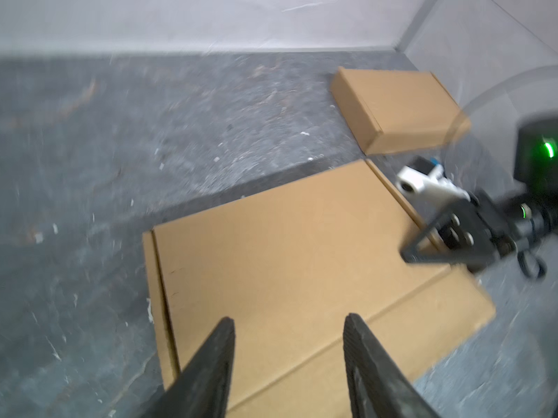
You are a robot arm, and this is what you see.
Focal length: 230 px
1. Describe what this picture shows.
Two brown cardboard boxes, one large and one smaller, sit on a scuffed grey surface, with a dark robotic device with small green lights at the right and two dark gripper fingers at the bottom.
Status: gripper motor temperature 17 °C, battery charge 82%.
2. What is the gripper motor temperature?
17 °C
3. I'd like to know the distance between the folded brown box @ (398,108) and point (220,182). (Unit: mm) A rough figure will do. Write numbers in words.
Three hundred fifty-seven millimetres
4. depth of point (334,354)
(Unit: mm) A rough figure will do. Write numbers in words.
One hundred ninety-four millimetres
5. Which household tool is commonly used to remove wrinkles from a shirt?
An iron
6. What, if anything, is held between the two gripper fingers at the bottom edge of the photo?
Nothing visible; they are open
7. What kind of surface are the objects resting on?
A scuffed, dark grey surface
